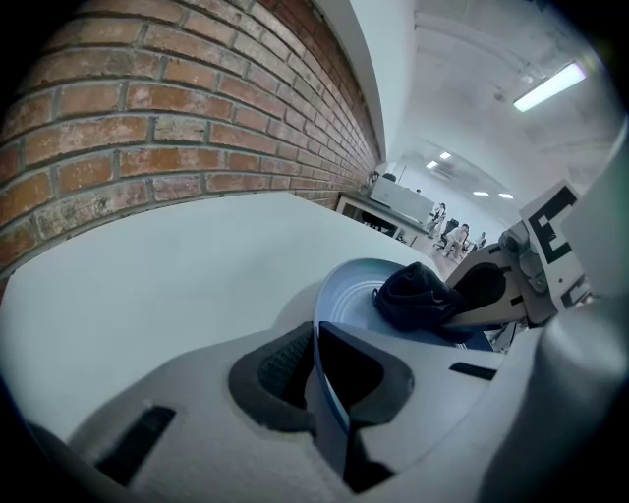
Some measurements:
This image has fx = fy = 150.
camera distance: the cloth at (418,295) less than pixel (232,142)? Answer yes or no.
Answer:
yes
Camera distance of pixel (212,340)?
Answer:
9.7 cm
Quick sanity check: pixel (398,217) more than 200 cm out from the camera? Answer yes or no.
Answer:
no
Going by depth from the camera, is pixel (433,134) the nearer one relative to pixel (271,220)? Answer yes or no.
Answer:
no
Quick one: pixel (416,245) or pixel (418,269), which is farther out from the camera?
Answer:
pixel (416,245)
